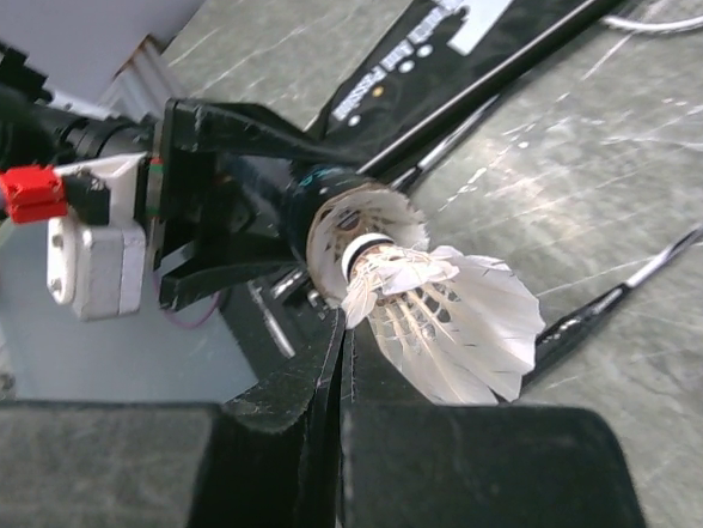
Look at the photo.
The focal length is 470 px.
At what distance from the camera does the spot at pixel (496, 363) appear, in millimeters? Tell me briefly. Answer: 160 millimeters or so.
If I'm looking through this camera, how far away is the spot at pixel (416, 132), in millimeters? Tell me briefly. Answer: Approximately 465 millimeters.
Camera-to-spot at pixel (338, 338) range, in millimeters? Tell me briefly. Answer: I'd estimate 116 millimeters.
Is the spot at pixel (208, 111) set back farther from the camera than the spot at pixel (597, 108)? (Y/N) Answer: N
